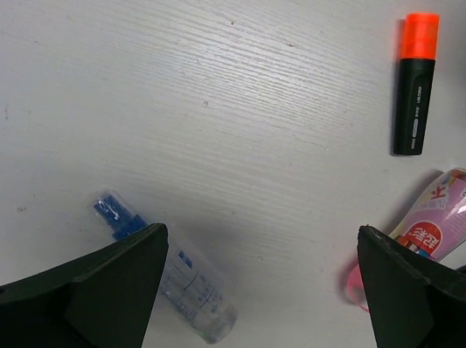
Question: Compute the distance from the fingertips to the highlighter at pixel [416, 64]. Round it.
Answer: 8 in

Question: How much left-right adjustment before the fingers are lined up with the orange cap at pixel [422, 25]? Round it.
Answer: right 4 in

Question: How far ahead, along the approach direction, is the orange cap at pixel [422, 25] from the gripper fingers? Round it.
Answer: 7 in

